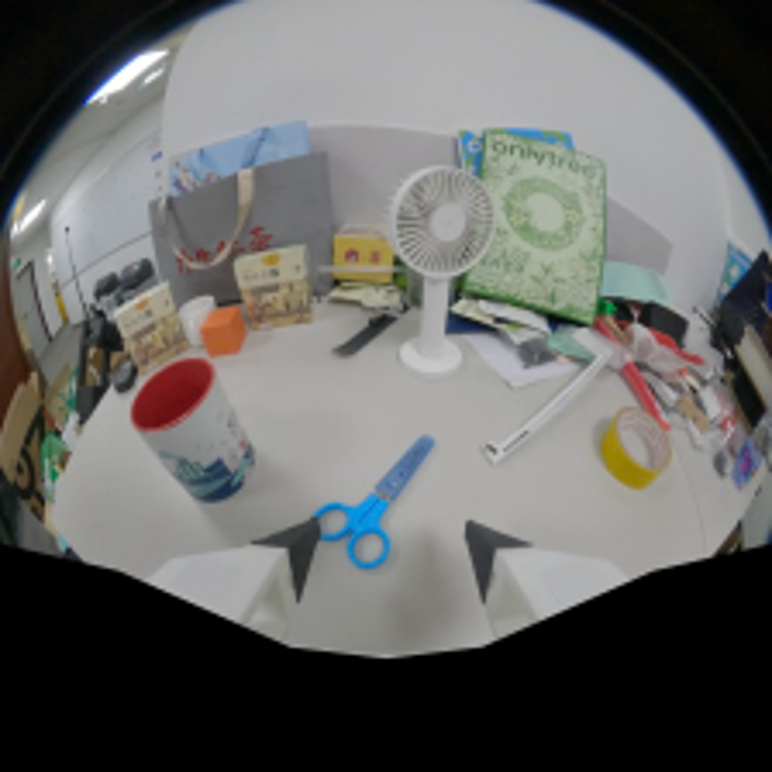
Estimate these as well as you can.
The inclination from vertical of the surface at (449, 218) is 2 degrees.
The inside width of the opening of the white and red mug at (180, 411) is 77 mm.
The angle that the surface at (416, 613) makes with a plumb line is 90 degrees.
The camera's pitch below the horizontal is 42 degrees.
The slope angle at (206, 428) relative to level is 87 degrees.
